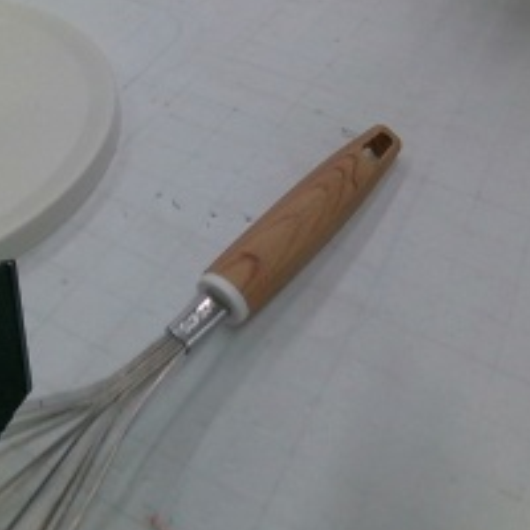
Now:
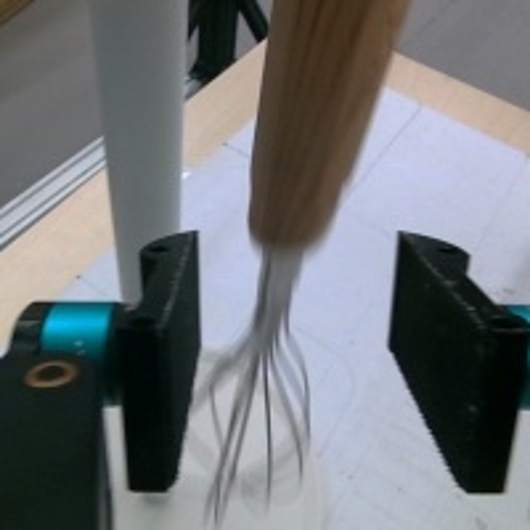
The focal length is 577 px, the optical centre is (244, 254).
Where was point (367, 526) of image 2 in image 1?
[184, 142]
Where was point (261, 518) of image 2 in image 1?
[19, 128]
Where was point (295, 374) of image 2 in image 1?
[98, 23]
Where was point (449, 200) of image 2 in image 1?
out of view
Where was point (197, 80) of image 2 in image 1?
hidden
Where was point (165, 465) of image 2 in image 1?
on the gripper
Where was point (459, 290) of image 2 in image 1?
on the gripper
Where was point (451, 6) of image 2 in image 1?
out of view
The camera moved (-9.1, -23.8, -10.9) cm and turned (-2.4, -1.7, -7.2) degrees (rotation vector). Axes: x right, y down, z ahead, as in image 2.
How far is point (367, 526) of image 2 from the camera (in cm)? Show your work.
In image 1: (184, 142)
Lens distortion: small
Corrected for the turn = (184, 142) rotated by (2.4, 1.7, 7.2) degrees = (217, 111)
Parallax in y = 111 − 526 = -415 px
Pixels from centre = 111 − 254 = -143 px
Depth = (focal length × move down − pixels from centre × move ahead) / parallax = (577 × (-23.8) − (-143) × (-10.9)) / (-415) = (-13732.6 − 1558.7) / (-415) = -15291.3 / (-415) = 36.8 cm
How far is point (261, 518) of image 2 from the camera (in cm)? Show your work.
In image 1: (19, 128)
Lens distortion: small
Corrected for the turn = (19, 128) rotated by (2.4, 1.7, 7.2) degrees = (55, 78)
Parallax in y = 78 − 518 = -440 px
Pixels from centre = 78 − 254 = -176 px
Depth = (focal length × move down − pixels from centre × move ahead) / parallax = (577 × (-23.8) − (-176) × (-10.9)) / (-440) = (-13732.6 − 1918.4) / (-440) = -15651 / (-440) = 35.6 cm
